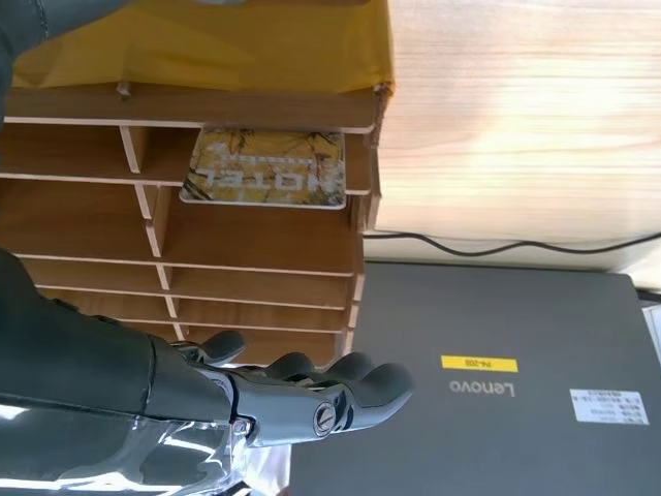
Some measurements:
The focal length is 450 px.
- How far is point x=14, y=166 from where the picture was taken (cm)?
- Close to 17.7 cm.
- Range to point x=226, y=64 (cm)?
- About 16.5 cm from the camera.
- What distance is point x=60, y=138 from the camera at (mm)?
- The camera is 186 mm from point x=60, y=138.
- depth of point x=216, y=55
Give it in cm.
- Its depth is about 16.3 cm.
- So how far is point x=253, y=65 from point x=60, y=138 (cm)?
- The distance is about 9.4 cm.
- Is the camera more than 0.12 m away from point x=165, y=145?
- yes
